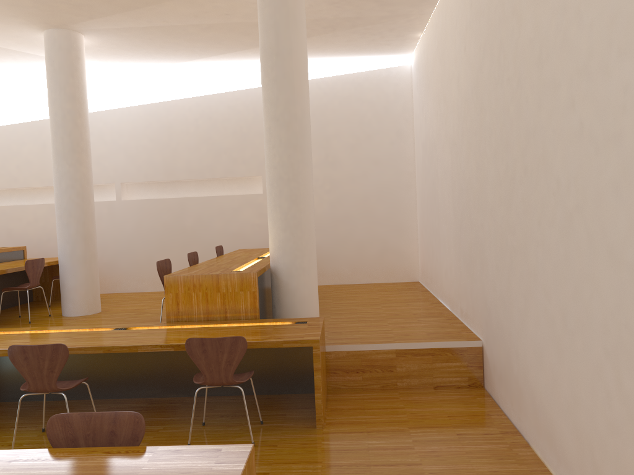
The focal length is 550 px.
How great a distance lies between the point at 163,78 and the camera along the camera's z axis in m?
8.16

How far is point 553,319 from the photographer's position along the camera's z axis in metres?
2.82

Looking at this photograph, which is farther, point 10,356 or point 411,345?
point 411,345

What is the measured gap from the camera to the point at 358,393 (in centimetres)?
432

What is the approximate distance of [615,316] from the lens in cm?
216

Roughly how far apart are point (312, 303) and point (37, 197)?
5.67 metres

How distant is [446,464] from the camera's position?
3.06 meters

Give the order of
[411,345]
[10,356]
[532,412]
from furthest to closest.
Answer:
[411,345], [10,356], [532,412]

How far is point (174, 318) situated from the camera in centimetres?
446

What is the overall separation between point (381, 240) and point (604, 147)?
19.1 ft

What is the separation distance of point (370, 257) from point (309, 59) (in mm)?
2953

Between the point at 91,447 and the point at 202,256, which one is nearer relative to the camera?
the point at 91,447

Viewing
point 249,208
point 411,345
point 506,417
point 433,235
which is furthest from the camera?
point 249,208

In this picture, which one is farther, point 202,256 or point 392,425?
point 202,256

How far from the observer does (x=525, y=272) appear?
3220 mm

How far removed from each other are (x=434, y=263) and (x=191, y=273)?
10.4 feet

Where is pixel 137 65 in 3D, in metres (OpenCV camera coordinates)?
(-2.51, -2.40, 7.68)

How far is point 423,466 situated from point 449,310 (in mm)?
2730

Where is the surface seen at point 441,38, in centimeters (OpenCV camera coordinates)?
(125, -200, 551)

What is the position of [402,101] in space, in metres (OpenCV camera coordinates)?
(1.22, -1.96, 7.88)

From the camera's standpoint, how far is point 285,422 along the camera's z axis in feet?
12.5

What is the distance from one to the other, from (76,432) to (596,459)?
7.13 ft

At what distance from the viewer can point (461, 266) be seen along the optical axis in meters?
5.03
